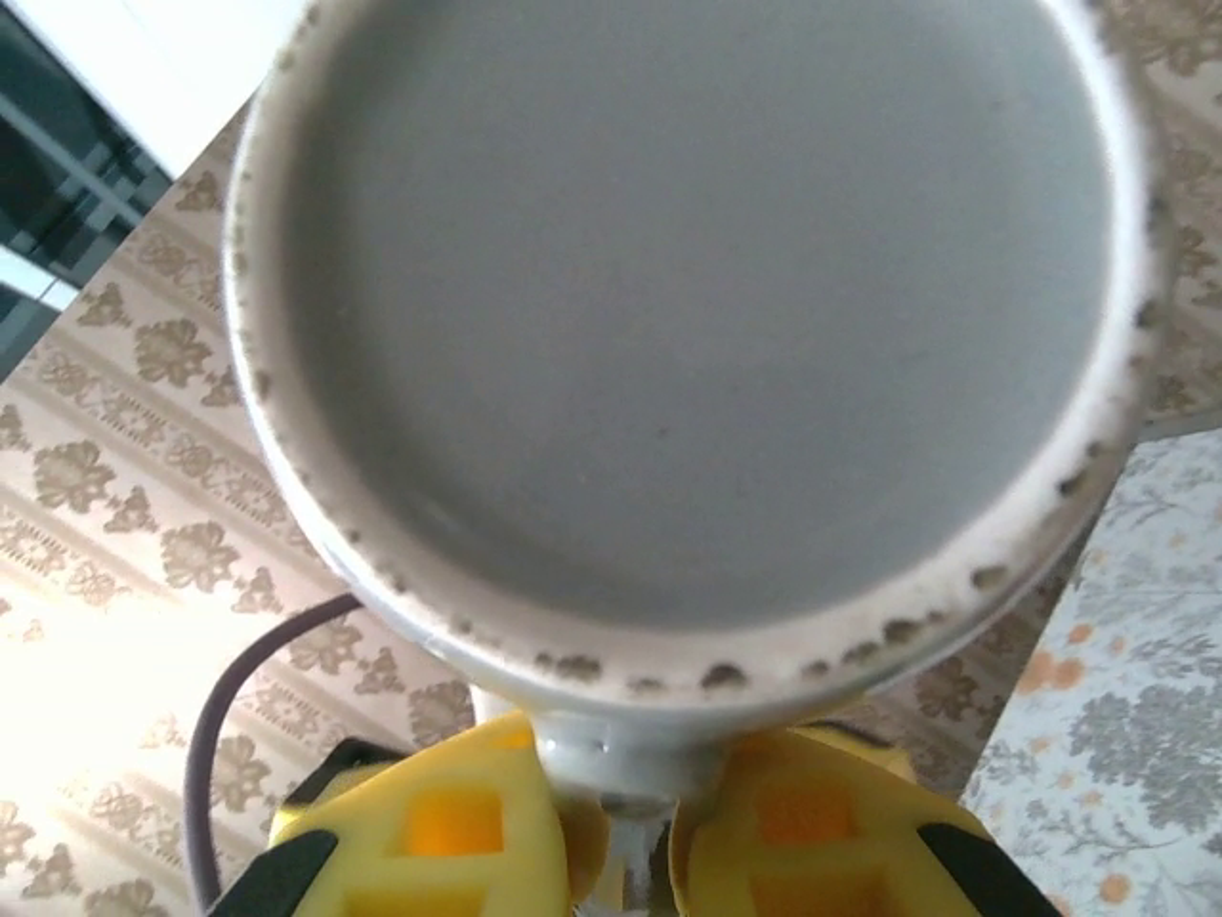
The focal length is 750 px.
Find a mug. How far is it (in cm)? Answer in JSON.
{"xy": [697, 344], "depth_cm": 5.3}
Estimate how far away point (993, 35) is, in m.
0.05
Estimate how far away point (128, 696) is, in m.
0.66
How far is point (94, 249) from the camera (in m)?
2.57
